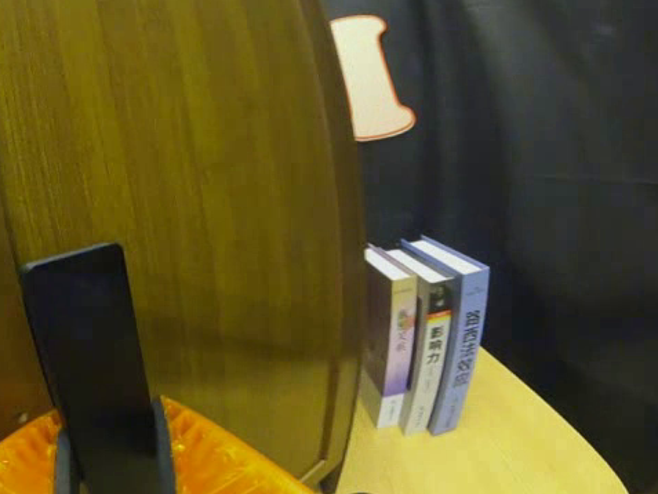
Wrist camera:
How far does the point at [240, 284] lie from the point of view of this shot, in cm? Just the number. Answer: 17.0
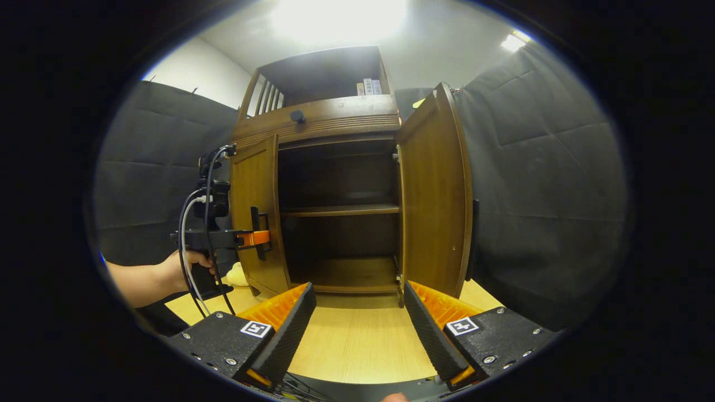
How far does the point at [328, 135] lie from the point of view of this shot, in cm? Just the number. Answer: 46.2
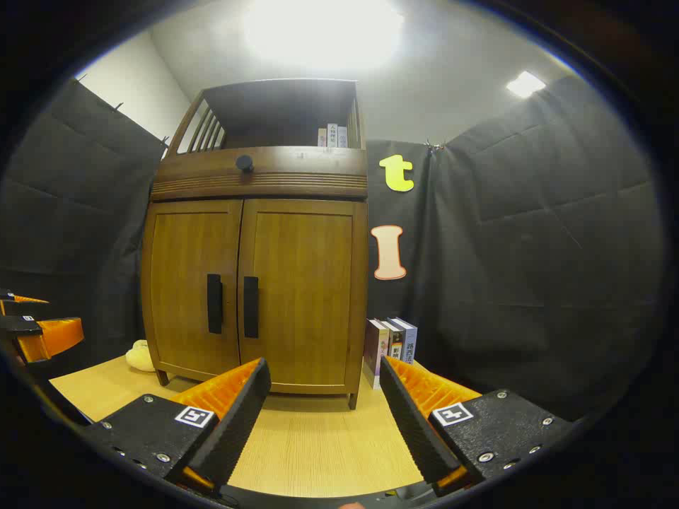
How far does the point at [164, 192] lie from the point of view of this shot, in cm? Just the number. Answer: 43.1
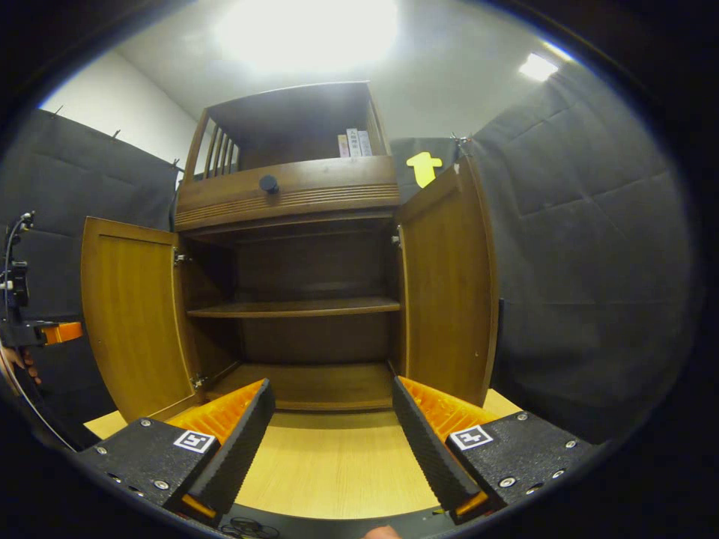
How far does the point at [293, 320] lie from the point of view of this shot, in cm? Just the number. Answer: 85.1
